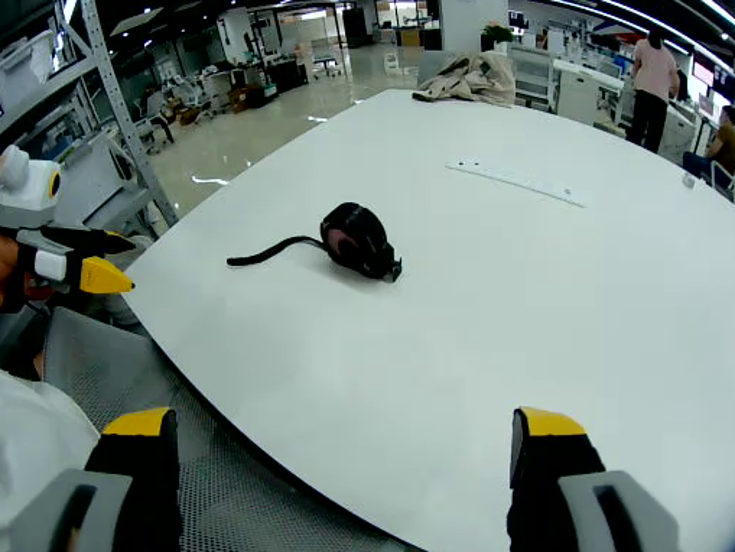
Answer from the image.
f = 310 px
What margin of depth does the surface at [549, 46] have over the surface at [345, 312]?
About 9.5 feet further away.
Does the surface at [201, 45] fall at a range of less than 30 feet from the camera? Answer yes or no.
Yes
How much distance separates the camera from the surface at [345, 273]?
Around 1.3 feet.
